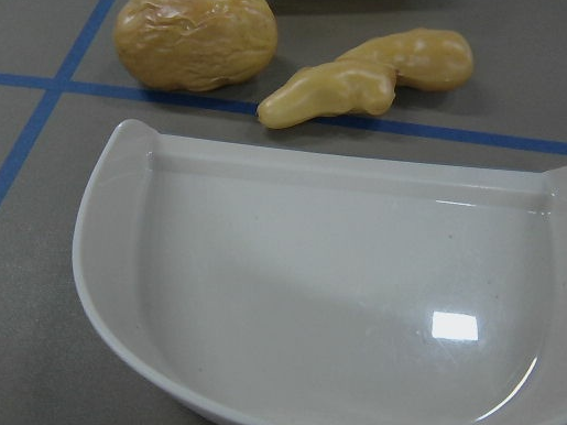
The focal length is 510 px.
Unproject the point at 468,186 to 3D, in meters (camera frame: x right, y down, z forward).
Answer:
(0.098, -0.014, 0.270)

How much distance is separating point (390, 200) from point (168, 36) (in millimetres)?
147

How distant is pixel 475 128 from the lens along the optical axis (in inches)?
11.88

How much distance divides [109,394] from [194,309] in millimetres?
48

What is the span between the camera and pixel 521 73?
332mm

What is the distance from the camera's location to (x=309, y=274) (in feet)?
0.790

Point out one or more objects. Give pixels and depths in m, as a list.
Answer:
- pan (361, 311): 0.231 m

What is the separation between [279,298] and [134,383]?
0.071 meters

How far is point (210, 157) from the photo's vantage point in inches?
10.96

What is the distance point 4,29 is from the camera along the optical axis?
1.129ft

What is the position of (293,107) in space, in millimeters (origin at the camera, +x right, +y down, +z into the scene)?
(6, -58, 283)

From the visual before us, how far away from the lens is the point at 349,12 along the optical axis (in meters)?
0.366

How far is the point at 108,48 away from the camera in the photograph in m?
0.335

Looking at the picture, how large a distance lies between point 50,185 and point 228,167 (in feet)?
0.304

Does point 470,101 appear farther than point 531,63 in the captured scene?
No

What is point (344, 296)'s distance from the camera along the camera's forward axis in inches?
9.24

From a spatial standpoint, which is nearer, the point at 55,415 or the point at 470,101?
the point at 55,415

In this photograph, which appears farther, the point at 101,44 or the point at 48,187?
the point at 101,44
